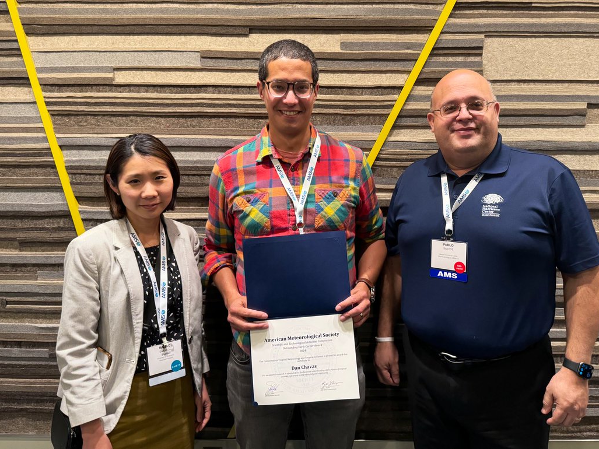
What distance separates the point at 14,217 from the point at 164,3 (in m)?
1.30

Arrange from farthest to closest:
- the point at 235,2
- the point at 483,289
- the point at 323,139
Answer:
the point at 235,2 > the point at 323,139 > the point at 483,289

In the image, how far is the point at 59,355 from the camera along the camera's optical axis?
1.40 m

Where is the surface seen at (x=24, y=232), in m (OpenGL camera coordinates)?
(-1.38, -0.04, -2.08)

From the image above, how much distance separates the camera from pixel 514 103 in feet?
6.42

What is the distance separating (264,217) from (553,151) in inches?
58.8

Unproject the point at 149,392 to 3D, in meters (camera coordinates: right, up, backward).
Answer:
(-0.54, -0.60, -1.47)

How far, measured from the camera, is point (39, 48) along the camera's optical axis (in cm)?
200

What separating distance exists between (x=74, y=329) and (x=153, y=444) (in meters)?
0.52

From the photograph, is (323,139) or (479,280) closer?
(479,280)

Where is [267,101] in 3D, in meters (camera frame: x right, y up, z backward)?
(-0.11, 0.44, -1.46)

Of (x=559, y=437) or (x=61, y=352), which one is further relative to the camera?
(x=559, y=437)

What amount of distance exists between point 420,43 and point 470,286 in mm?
1234

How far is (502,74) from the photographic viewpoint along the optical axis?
1949 mm

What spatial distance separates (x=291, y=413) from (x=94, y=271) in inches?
35.9

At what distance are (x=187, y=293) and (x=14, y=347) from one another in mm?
1248

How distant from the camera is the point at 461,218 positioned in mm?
1390

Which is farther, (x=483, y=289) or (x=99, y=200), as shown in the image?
(x=99, y=200)

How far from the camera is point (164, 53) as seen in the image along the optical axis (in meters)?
1.98

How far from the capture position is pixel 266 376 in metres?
1.39

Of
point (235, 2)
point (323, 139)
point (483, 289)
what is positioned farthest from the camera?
point (235, 2)

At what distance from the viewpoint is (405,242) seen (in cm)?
150

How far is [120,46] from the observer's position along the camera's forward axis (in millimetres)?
1985
